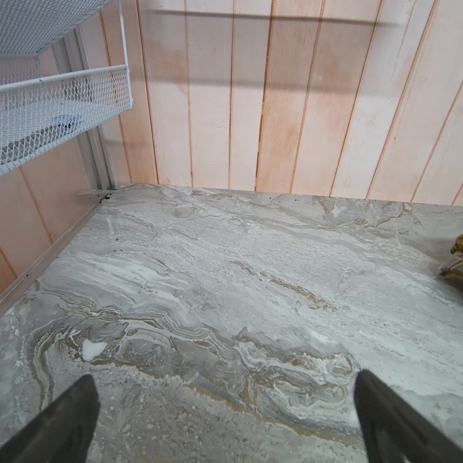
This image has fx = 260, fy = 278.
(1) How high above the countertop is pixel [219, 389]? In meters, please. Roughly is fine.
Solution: 0.00 m
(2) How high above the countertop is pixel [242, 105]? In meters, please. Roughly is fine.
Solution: 0.12 m
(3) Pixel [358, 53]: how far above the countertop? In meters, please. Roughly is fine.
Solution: 0.19 m
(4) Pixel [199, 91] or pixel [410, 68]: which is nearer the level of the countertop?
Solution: pixel [199, 91]
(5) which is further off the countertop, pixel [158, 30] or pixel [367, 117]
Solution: pixel [158, 30]
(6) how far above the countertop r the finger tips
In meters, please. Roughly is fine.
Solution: 0.11 m
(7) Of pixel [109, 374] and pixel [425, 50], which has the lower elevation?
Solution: pixel [109, 374]
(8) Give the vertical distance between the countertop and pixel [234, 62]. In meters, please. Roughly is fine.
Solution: 0.17 m
